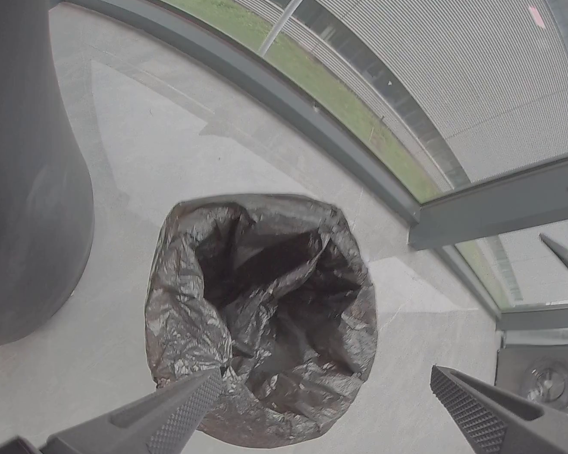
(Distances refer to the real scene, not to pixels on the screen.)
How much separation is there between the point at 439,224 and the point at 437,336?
0.44 metres

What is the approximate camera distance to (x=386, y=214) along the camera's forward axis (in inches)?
26.77

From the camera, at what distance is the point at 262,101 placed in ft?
1.80

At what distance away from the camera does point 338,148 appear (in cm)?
59.3

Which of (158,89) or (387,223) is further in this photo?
(387,223)

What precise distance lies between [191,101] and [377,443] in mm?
992

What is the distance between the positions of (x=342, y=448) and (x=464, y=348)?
83.7cm

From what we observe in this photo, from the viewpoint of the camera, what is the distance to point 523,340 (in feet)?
3.21

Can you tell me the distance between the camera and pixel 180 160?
1.368 ft

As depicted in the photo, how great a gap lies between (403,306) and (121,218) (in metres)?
0.74

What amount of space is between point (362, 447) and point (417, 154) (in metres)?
0.89

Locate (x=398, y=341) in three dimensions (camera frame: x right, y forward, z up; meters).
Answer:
(0.334, 0.550, -0.338)

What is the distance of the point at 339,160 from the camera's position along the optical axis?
62.3 centimetres

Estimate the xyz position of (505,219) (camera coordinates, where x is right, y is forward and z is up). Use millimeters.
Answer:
(571, 414, 44)

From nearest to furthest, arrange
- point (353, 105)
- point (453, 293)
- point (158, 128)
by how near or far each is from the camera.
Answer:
point (158, 128) → point (353, 105) → point (453, 293)

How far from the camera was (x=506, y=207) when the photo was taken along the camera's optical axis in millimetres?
423

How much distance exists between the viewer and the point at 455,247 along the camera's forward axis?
81.2 centimetres

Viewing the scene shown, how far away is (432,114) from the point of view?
51.4cm

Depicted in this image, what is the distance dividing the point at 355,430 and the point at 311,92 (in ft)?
2.97

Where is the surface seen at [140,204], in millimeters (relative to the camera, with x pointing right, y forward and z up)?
(-248, 364, 44)

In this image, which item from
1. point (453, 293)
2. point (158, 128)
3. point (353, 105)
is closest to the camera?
point (158, 128)

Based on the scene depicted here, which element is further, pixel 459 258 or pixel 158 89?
pixel 459 258

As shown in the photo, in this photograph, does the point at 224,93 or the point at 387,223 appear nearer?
the point at 224,93
